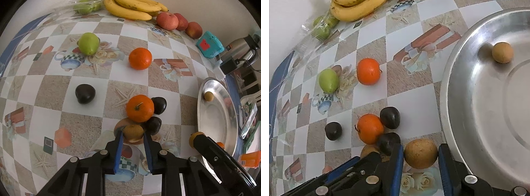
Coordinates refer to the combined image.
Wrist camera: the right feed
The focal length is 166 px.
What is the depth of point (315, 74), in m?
0.335
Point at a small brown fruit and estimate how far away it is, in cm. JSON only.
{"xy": [502, 52], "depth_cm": 15.9}
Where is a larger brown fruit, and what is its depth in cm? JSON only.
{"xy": [420, 153], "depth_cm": 11.8}
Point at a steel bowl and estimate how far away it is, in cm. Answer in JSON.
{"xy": [473, 34], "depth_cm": 16.7}
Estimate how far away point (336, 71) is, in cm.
29.8
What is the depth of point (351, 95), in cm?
25.6
